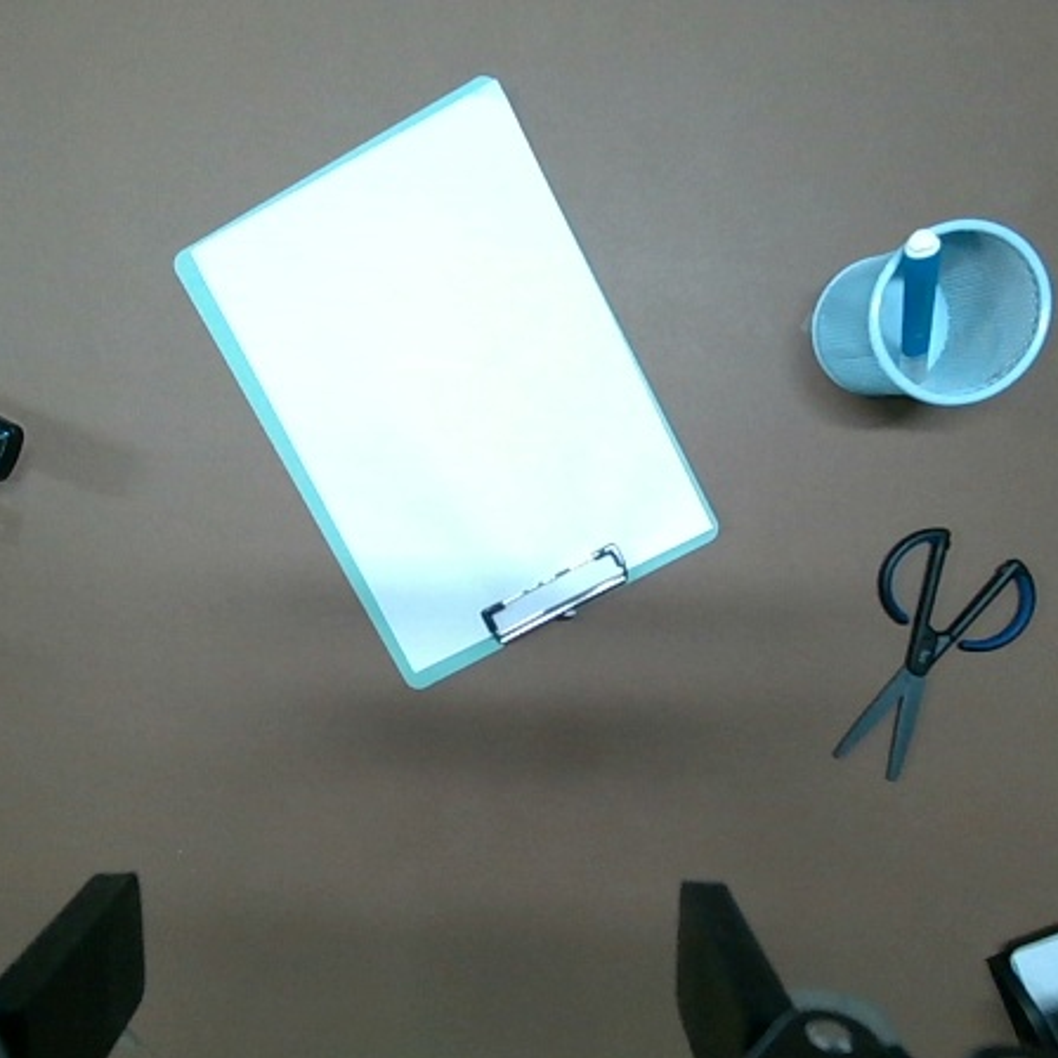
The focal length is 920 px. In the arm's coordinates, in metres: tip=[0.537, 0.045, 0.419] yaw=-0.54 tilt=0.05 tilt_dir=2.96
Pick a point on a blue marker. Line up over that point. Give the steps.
Blue marker: pixel (922, 253)
Spot straight below the gripper: (485, 576)
Error right in the image ≈ 0.214 m
Error up in the image ≈ 0.170 m
Image right, in the arm's axes = (cos(yaw), sin(yaw)) = (cos(-0.54), sin(-0.54)) = (0.858, -0.514)
Image up, in the arm's axes = (-sin(yaw), cos(yaw)) = (0.514, 0.858)
Move = error right × image right + error up × image up = 0.214 × (0.858, -0.514) + 0.170 × (0.514, 0.858) = (0.271, 0.036) m
New position = tip + move = (0.537, 0.045) + (0.271, 0.036) = (0.808, 0.081) m
Distance to move = √(0.271² + 0.036²) = 0.273 m
Lined up to begin with (within 0.02 m)? 0.273 ≥ 0.02, so no
